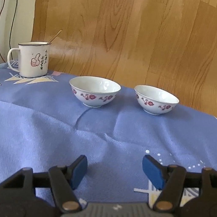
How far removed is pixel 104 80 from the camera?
31.4 centimetres

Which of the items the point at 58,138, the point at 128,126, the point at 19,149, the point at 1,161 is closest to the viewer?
the point at 1,161

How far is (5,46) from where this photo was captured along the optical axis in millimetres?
486

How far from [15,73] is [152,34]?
0.383 metres

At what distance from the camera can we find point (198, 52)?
38.3 centimetres

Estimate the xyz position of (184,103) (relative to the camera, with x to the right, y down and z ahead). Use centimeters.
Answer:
(21.3, -1.7, 41.0)

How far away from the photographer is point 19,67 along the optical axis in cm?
35.4

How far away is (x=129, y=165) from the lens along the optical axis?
174mm

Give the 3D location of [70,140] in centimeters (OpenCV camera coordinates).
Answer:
(-4.7, 3.9, 19.1)

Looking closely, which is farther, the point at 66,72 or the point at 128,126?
the point at 66,72

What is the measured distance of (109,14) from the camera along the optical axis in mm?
398

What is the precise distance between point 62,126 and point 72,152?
0.157 feet

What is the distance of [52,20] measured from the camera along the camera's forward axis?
0.434 m

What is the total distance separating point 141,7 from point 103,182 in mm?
431

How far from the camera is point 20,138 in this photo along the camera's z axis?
0.171 m

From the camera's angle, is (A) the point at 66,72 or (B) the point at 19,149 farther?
(A) the point at 66,72

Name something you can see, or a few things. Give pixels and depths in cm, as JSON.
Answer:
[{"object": "white enamel mug", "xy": [32, 59], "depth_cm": 34.6}]

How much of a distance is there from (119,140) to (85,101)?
91 millimetres
